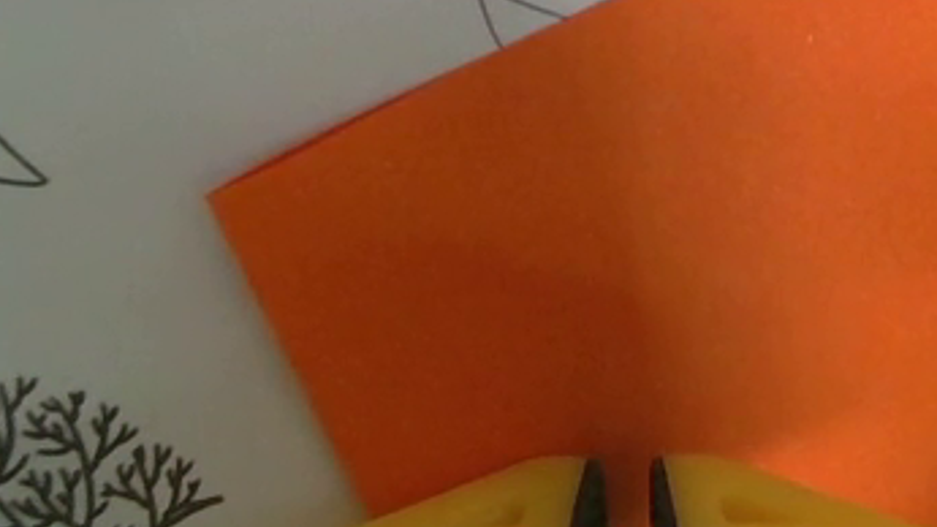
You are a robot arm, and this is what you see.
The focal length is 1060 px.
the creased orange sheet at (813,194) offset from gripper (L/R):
right by 0.7 in
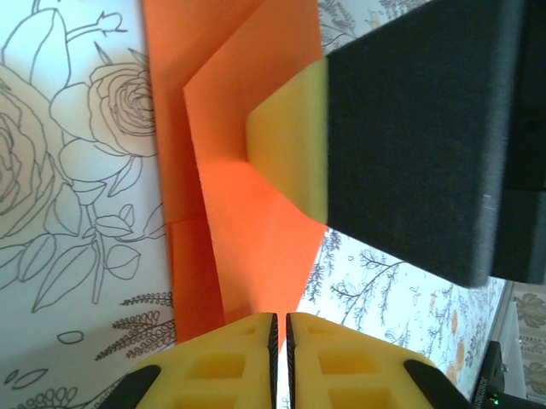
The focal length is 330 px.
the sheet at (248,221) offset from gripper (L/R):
left by 0.4 in
